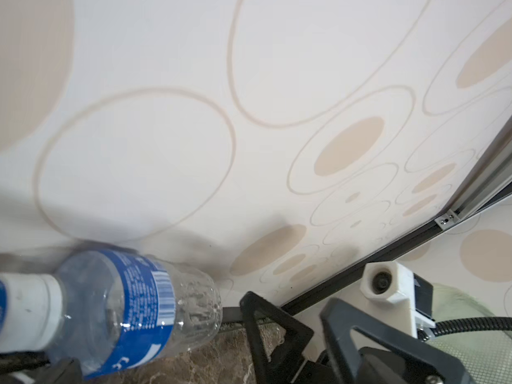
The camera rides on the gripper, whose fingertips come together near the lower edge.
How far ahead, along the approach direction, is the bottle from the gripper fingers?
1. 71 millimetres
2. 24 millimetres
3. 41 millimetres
3
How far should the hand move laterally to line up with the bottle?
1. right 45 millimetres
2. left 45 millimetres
2
